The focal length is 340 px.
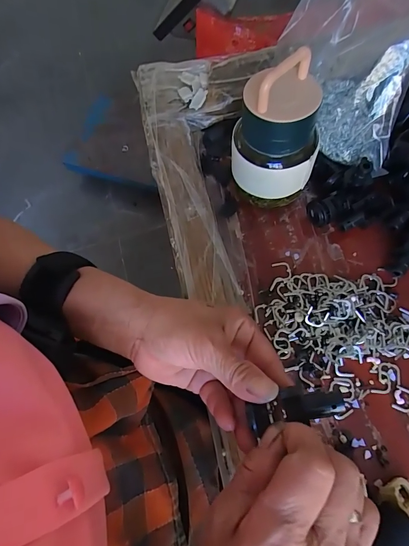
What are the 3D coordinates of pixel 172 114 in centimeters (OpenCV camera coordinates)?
(-3.7, -17.9, 38.1)

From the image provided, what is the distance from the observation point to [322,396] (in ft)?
0.610

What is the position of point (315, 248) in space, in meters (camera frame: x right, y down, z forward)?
(0.111, -0.025, 0.333)

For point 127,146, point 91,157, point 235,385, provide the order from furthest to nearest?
point 91,157 → point 127,146 → point 235,385

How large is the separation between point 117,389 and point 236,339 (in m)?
0.110

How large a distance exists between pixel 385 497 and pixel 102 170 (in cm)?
123.9

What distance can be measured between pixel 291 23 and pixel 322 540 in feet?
1.223

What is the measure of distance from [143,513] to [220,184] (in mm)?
301

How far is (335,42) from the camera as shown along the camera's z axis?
29.8cm

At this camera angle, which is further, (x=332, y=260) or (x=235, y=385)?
(x=332, y=260)

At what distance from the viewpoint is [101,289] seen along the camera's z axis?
0.232 metres

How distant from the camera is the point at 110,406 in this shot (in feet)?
0.822

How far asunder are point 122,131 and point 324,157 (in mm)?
1026

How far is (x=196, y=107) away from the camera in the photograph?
37.8 cm

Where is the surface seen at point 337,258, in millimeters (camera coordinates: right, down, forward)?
(131, -14, 329)

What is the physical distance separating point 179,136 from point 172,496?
0.346m

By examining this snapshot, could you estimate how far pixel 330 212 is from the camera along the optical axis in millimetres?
321

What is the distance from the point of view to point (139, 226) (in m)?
1.215

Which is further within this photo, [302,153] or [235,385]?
[302,153]

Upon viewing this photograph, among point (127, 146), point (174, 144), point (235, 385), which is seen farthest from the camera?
point (127, 146)

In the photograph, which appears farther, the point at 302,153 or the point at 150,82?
the point at 150,82

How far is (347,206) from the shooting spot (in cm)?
32.7

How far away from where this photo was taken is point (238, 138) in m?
0.318
